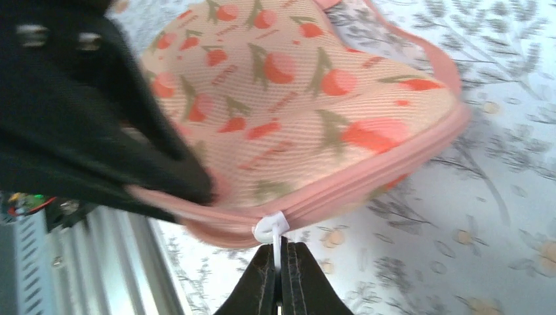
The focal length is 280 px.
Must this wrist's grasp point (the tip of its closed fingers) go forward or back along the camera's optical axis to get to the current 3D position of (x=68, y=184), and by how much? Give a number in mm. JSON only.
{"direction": "back", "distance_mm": 19}

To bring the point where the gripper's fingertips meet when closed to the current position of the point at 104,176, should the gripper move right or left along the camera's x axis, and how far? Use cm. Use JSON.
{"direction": "left", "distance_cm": 5.2}

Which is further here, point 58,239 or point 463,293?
point 58,239

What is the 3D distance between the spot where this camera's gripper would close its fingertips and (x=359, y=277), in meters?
0.10

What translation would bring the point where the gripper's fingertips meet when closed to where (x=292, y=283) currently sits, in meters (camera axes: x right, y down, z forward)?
(0.001, -0.004, -0.028)

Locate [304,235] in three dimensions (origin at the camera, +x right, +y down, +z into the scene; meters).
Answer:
(0.018, 0.053, 0.195)

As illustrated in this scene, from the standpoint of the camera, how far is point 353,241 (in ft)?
0.60

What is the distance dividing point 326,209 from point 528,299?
0.450 ft

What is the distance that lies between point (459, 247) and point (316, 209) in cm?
12.5

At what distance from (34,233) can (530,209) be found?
417mm

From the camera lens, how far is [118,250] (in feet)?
0.80

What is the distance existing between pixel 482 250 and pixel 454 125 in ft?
0.33

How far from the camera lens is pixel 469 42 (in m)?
0.21

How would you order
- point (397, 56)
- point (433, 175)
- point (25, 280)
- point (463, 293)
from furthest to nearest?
1. point (25, 280)
2. point (397, 56)
3. point (433, 175)
4. point (463, 293)

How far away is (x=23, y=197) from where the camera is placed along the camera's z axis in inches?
11.60

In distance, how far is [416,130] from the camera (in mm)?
94

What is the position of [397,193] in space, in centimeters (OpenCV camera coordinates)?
(7.7, 2.2, 18.4)

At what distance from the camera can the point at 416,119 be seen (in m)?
0.10

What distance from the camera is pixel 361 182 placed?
8.7 cm

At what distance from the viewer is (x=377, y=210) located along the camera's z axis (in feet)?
0.61

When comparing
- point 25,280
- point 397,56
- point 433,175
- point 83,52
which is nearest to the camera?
point 83,52

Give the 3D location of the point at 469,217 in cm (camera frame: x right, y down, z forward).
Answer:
(11.3, 3.4, 16.5)

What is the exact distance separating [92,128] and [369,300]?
166 mm

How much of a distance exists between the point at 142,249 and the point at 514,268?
258 millimetres

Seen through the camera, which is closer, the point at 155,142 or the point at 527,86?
the point at 155,142

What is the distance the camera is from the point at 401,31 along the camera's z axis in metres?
0.23

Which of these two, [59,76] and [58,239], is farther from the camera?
[58,239]
